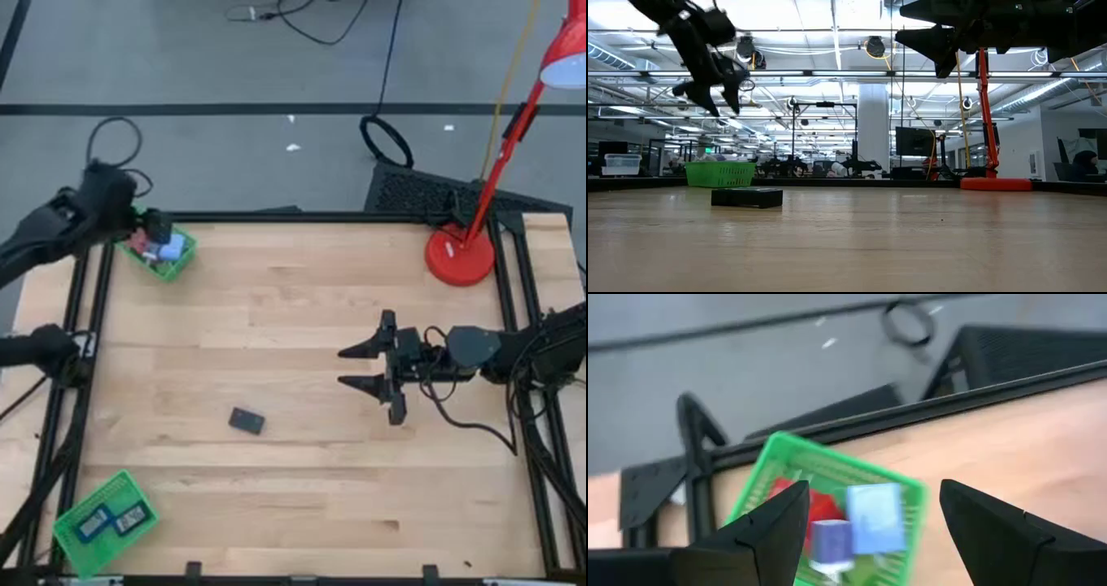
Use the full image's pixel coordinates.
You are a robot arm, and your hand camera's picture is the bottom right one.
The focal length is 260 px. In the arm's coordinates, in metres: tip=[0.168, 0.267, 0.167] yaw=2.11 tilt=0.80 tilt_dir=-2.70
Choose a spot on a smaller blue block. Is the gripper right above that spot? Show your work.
Smaller blue block: at (830, 542)
Going straight down, the gripper lands at: (849, 525)
Gap right in the picture ≈ -0.015 m
Gap up in the picture ≈ -0.013 m
Picture right, in the arm's axes = (cos(yaw), sin(yaw)) = (cos(2.11), sin(2.11)) = (-0.513, 0.858)
Picture up, in the arm's axes = (-sin(yaw), cos(yaw)) = (-0.858, -0.513)
Move = gap right × picture right + gap up × picture up = -0.015 × (-0.513, 0.858) + (-0.013) × (-0.858, -0.513) = (0.019, -0.006) m
New position = tip + move = (0.168, 0.267) + (0.019, -0.006) = (0.187, 0.261) m
Length of the move = √(0.019² + (-0.006)²) = 0.01992 m
Lined up (within 0.02 m)? 0.01992 < 0.02, so yes
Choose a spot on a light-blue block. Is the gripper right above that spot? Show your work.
Light-blue block: at (873, 517)
Going straight down, the gripper lands at: (849, 525)
Gap right in the picture ≈ 0.021 m
Gap up in the picture ≈ 0.007 m
Picture right, in the arm's axes = (cos(yaw), sin(yaw)) = (cos(2.11), sin(2.11)) = (-0.513, 0.858)
Picture up, in the arm's axes = (-sin(yaw), cos(yaw)) = (-0.858, -0.513)
Move = gap right × picture right + gap up × picture up = 0.021 × (-0.513, 0.858) + 0.007 × (-0.858, -0.513) = (-0.017, 0.014) m
New position = tip + move = (0.168, 0.267) + (-0.017, 0.014) = (0.151, 0.281) m
Length of the move = √((-0.017)² + 0.014²) = 0.022 m
Lined up (within 0.02 m)? 0.022 ≥ 0.02, so no
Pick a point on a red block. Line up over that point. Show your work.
Red block: at (819, 509)
Going straight down, the gripper lands at: (849, 525)
Gap right in the picture ≈ -0.024 m
Gap up in the picture ≈ 0.016 m
Picture right, in the arm's axes = (cos(yaw), sin(yaw)) = (cos(2.11), sin(2.11)) = (-0.513, 0.858)
Picture up, in the arm's axes = (-sin(yaw), cos(yaw)) = (-0.858, -0.513)
Move = gap right × picture right + gap up × picture up = -0.024 × (-0.513, 0.858) + 0.016 × (-0.858, -0.513) = (-0.001, -0.029) m
New position = tip + move = (0.168, 0.267) + (-0.001, -0.029) = (0.167, 0.238) m
Length of the move = √((-0.001)² + (-0.029)²) = 0.029 m
Lined up before moving (within 0.02 m)? 0.029 ≥ 0.02, so no
